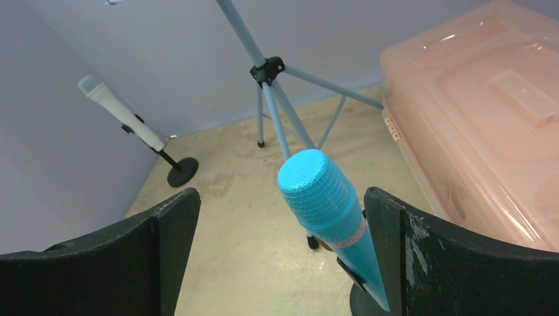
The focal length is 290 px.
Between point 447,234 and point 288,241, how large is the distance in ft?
1.647

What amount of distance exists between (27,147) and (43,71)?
0.726ft

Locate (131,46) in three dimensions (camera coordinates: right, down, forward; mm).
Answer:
(-446, -338, 825)

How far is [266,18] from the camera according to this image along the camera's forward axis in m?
0.685

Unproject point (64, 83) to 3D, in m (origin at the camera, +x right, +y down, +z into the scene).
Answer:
(-0.647, -0.233, 0.830)

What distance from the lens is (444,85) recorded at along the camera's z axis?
34.8 centimetres

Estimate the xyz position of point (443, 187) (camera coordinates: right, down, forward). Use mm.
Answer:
(189, 30, 340)

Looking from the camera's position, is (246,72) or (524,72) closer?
(524,72)

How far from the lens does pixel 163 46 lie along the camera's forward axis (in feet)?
2.632

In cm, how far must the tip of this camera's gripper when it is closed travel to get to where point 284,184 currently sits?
2.7

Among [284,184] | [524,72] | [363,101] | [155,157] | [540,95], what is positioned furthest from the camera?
[155,157]

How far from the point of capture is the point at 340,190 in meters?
0.178

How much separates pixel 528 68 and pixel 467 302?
0.355m

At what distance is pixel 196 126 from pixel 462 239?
3.410 ft

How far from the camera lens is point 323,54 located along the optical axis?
0.727 metres

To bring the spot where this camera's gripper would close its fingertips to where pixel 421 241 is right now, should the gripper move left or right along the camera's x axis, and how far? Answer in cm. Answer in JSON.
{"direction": "right", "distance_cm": 4.4}

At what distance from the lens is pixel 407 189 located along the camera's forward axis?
0.519m

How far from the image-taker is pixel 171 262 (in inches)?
4.46

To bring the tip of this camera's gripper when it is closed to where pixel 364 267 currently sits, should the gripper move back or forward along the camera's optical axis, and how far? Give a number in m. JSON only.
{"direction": "forward", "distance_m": 0.075}

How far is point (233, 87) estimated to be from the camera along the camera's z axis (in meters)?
0.867

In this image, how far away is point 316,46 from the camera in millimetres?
713

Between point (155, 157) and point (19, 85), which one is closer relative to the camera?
point (19, 85)

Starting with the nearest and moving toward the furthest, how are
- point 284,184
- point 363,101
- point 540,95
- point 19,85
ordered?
point 284,184 < point 540,95 < point 363,101 < point 19,85

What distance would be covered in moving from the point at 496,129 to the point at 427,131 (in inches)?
2.80

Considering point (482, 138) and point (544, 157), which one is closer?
point (544, 157)

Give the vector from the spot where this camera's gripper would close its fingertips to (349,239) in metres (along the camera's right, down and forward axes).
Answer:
(0.047, 0.038, 0.050)

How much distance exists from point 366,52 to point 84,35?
80.4cm
